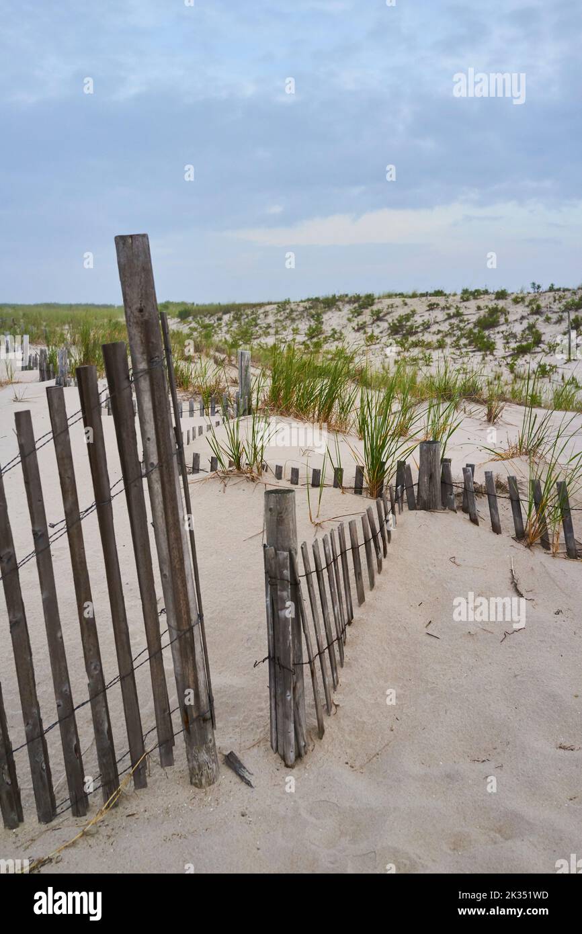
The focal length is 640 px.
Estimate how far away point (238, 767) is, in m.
2.609
